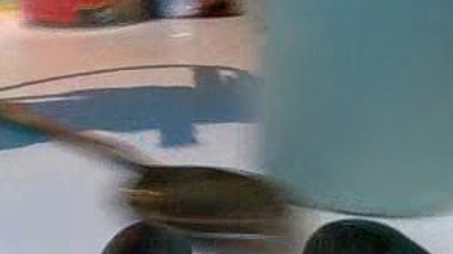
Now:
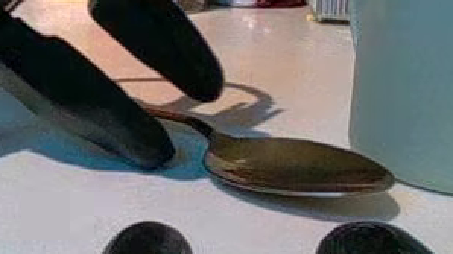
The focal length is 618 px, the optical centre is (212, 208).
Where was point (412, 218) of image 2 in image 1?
out of view
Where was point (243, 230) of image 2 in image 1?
out of view
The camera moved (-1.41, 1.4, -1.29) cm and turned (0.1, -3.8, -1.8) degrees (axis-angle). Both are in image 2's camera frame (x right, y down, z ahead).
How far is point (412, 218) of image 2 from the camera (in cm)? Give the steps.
Match in image 1: out of view, so can't triangulate
Depth: about 16.7 cm
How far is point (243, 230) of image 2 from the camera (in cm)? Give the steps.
Match in image 1: out of view, so can't triangulate
Depth: about 16.1 cm
